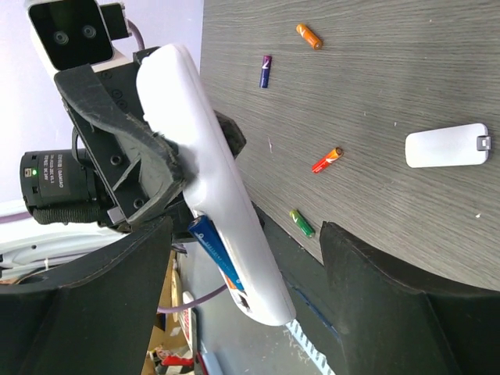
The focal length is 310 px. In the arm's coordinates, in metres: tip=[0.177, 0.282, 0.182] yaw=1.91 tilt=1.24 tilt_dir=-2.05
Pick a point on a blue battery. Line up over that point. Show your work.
Blue battery: at (215, 246)
Spot straight below the gripper: (447, 202)
Error right in the image: about 0.002 m
Error up in the image: about -0.008 m
Image right, in the arm's axes = (cos(yaw), sin(yaw)) = (cos(1.91), sin(1.91)) = (-0.333, 0.943)
Image up, in the arm's axes = (-sin(yaw), cos(yaw)) = (-0.943, -0.333)
Move = error right * image right + error up * image up = 0.002 * (-0.333, 0.943) + (-0.008) * (-0.943, -0.333) = (0.007, 0.005) m
New position = tip + move = (0.177, 0.282) + (0.007, 0.005) = (0.184, 0.287) m
Length of the move = sqrt(0.007^2 + 0.005^2) = 0.009 m
Lined up before moving (within 0.02 m)? 0.009 < 0.02, so yes
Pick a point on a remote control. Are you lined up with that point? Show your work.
Remote control: at (205, 167)
Spot straight below the gripper: (447, 202)
Error right in the image: about 0.012 m (measured in the arm's xy plane; from this camera angle, the point appears left of the landing spot)
Error up in the image: about 0.029 m
Image right, in the arm's axes = (cos(yaw), sin(yaw)) = (cos(1.91), sin(1.91)) = (-0.333, 0.943)
Image up, in the arm's axes = (-sin(yaw), cos(yaw)) = (-0.943, -0.333)
Move = error right * image right + error up * image up = 0.012 * (-0.333, 0.943) + 0.029 * (-0.943, -0.333) = (-0.031, 0.002) m
New position = tip + move = (0.177, 0.282) + (-0.031, 0.002) = (0.146, 0.284) m
Length of the move = sqrt((-0.031)^2 + 0.002^2) = 0.031 m
Lined up (within 0.02 m)? 0.031 >= 0.02, so no
